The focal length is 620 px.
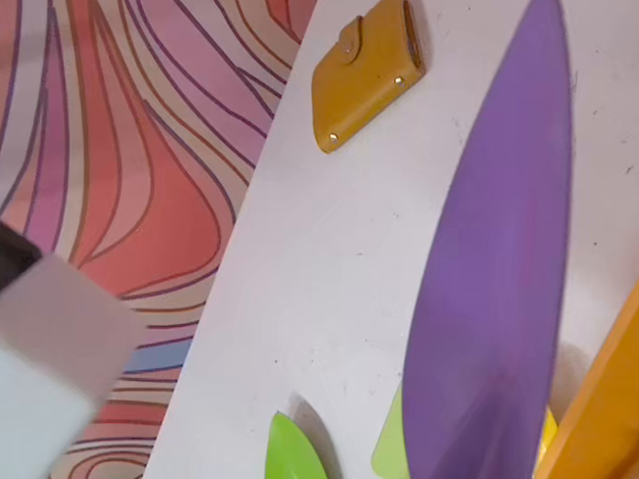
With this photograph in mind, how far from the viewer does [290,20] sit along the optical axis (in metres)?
0.651

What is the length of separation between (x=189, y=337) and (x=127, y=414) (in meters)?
0.094

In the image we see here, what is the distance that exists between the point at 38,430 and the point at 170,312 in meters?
0.591

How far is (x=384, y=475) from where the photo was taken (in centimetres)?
38.1

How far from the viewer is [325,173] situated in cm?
51.5

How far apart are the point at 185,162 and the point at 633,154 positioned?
0.448 meters

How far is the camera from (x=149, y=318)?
0.670m

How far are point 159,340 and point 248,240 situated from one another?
0.552 ft

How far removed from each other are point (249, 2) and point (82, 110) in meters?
0.175

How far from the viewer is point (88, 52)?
1.903ft

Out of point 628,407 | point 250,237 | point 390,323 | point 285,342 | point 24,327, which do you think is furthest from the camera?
point 250,237

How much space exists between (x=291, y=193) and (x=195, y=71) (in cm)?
15.9

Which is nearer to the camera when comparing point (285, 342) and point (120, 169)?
point (285, 342)

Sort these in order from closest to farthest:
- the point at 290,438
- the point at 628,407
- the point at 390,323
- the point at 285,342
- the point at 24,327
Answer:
1. the point at 24,327
2. the point at 628,407
3. the point at 390,323
4. the point at 290,438
5. the point at 285,342

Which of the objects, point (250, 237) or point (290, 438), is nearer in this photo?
point (290, 438)

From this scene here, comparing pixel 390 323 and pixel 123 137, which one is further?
pixel 123 137

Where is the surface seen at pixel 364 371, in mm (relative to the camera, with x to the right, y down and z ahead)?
(33, 85, 422)

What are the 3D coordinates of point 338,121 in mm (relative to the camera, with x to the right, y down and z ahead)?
(19, -84, 488)

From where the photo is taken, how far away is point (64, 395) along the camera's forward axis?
0.098 m

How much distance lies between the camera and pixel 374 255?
44.2cm

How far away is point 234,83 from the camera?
0.641 m

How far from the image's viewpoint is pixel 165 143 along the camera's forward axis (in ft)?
2.062

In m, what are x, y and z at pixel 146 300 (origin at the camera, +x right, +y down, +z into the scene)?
(-0.162, 0.059, 0.664)
